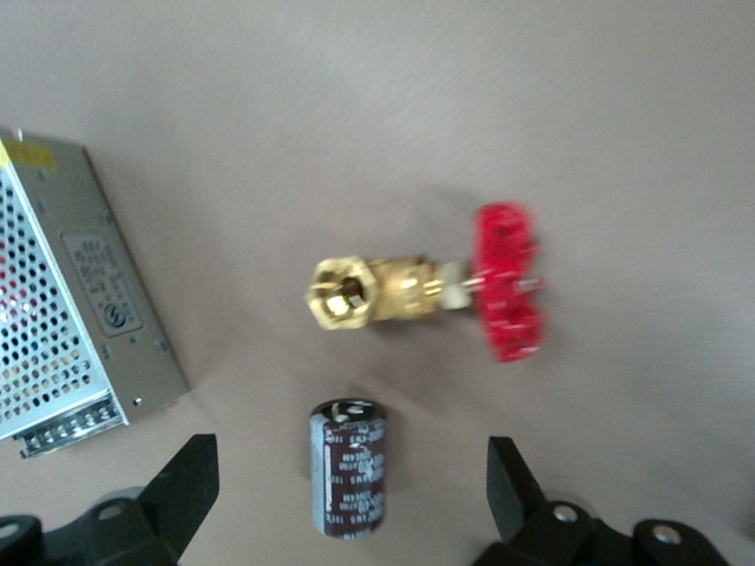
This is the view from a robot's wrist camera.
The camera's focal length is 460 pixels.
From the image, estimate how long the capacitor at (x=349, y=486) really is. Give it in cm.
I make the capacitor at (x=349, y=486) about 5.3 centimetres.
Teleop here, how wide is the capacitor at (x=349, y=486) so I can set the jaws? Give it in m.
Somewhere near 0.030 metres.
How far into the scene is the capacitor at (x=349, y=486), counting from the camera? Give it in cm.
Estimated at 17.5 centimetres.
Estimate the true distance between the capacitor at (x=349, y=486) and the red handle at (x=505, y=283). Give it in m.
About 0.102 metres apart.
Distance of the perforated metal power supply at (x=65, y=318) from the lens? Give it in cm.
Estimated at 18.3 centimetres.
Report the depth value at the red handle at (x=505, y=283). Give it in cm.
It's roughly 13.0 centimetres from the lens.
